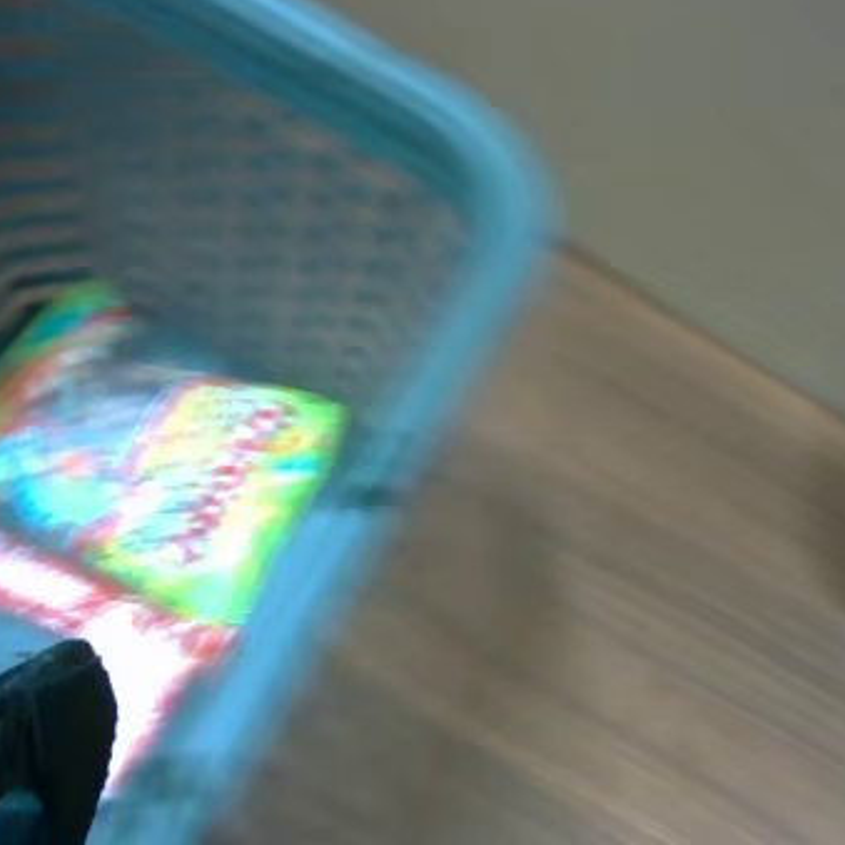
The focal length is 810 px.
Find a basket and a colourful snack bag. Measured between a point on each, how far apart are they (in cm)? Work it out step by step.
Basket: pixel (41, 118), depth ≈ 38.7 cm
Colourful snack bag: pixel (150, 462), depth ≈ 43.7 cm
Offset across the image ≈ 17.2 cm
Depth offset = 43.7 - 38.7 = 5.0 cm
Distance = √(offset across the image² + depth offset²) = √(17.2² + 5.0²) = 17.9 cm
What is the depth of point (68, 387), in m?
0.441
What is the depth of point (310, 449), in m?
0.474
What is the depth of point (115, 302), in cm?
47.7
